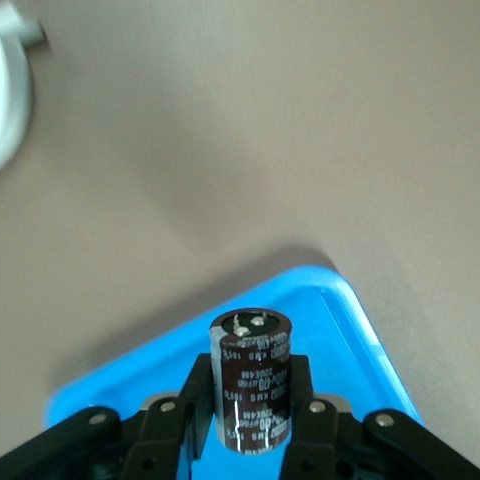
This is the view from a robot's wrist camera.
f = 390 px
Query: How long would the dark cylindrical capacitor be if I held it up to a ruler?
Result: around 2.1 inches
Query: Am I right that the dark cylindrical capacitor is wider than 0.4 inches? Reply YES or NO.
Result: YES
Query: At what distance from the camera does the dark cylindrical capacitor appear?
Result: around 5.2 inches
